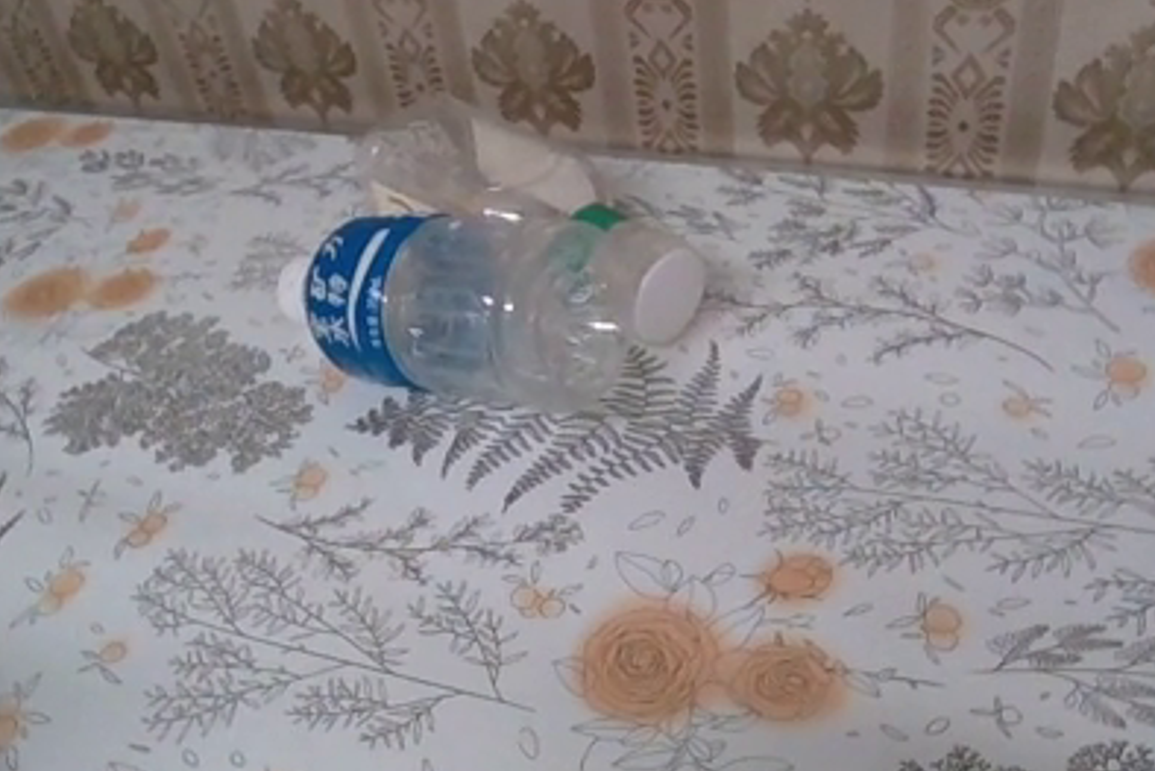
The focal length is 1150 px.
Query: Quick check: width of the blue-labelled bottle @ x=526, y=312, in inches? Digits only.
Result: 2.5
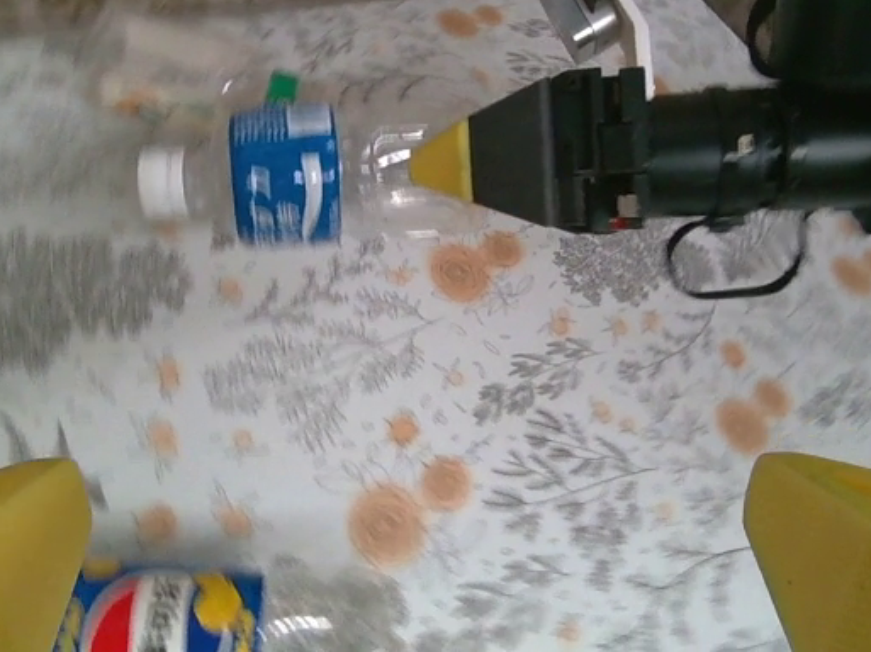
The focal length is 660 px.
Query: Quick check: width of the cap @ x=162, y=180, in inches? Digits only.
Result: 0.8
